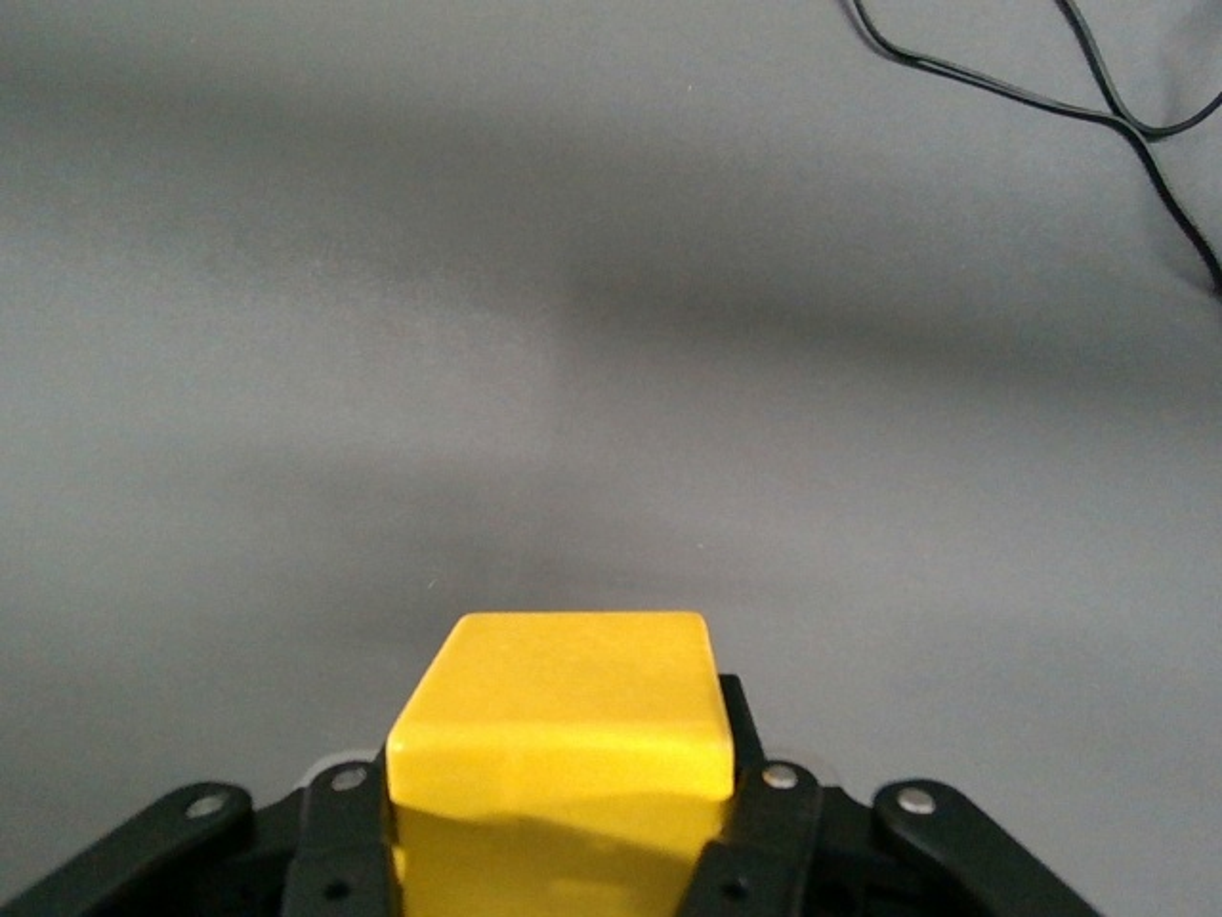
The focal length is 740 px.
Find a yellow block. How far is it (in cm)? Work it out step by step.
Pixel: (562, 746)
Edges: (388, 764), (732, 764)
Size in the image = 732 - 388 = 344 px
Real size ≈ 5.2 cm
Distance = focal length * real size / size in the image = 740 * 5.2 / 344 = 11.2 cm
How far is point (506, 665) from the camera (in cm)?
13.2
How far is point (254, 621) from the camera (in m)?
0.397
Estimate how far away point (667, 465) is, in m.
0.370
